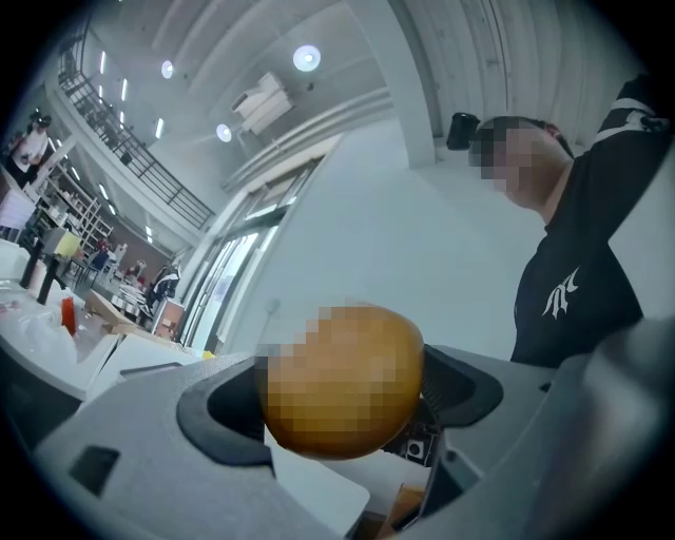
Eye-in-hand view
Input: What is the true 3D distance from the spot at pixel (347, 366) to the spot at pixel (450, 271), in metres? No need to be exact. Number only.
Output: 0.7
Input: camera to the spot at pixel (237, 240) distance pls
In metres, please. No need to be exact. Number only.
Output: 2.6
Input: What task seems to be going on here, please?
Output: Gripping a rounded orange-brown object.
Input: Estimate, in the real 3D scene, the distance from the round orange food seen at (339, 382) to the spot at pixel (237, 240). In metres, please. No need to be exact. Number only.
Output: 3.2
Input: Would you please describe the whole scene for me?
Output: This is a wide, fisheye view of a bright indoor space with white walls, a high ceiling and a railed upper level. A rounded orange-brown object sits between grey and black gripper jaws in the foreground, and a person in a black top with a white design is on the right. On the left there are cluttered tables, shelves and other people in the background.
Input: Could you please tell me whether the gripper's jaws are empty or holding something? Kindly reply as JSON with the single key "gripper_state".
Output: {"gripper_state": "holding something"}
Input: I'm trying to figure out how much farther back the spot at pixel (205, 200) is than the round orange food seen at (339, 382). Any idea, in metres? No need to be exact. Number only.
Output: 3.9
